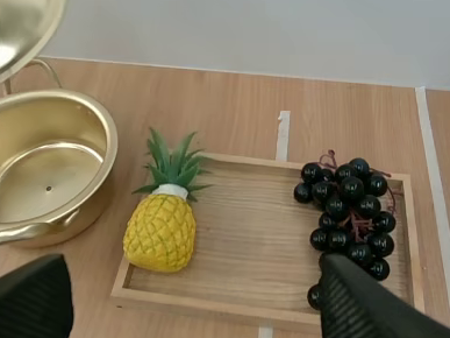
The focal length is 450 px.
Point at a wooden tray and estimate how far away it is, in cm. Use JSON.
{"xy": [251, 270], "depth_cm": 40.7}
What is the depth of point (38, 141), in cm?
48.4
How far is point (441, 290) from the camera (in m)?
0.404
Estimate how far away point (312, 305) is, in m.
0.371
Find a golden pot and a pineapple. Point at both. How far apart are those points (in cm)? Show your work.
Golden pot: pixel (19, 171), depth ≈ 47.2 cm
Pineapple: pixel (162, 229), depth ≈ 37.0 cm
Difference in the image plane ≈ 17.5 cm
Depth difference = 47.2 - 37.0 = 10.2 cm
Distance = √(difference in the image plane² + depth difference²) = √(17.5² + 10.2²) = 20.3 cm
